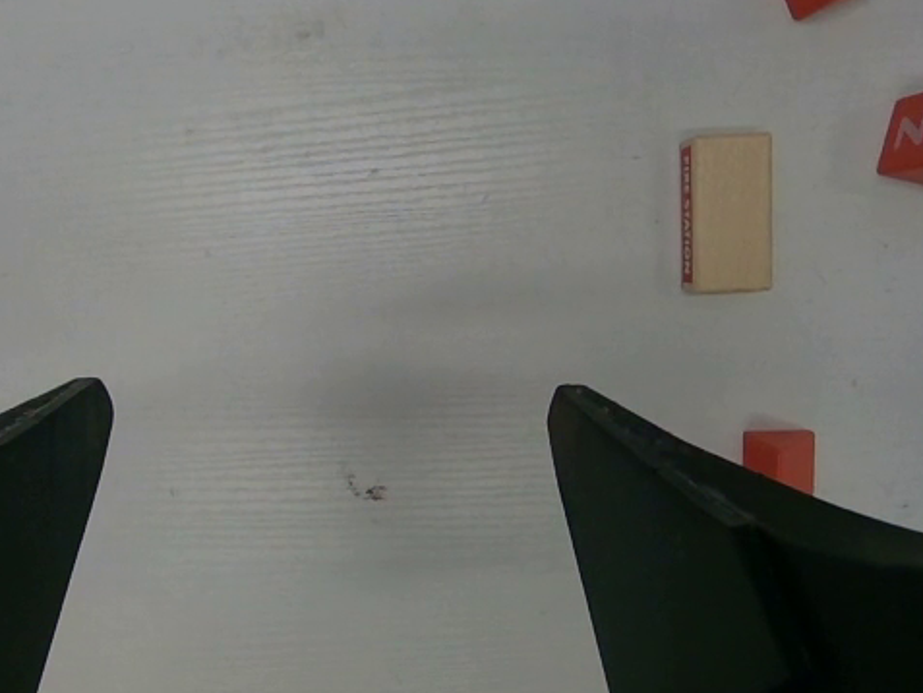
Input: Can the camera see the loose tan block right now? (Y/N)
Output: Y
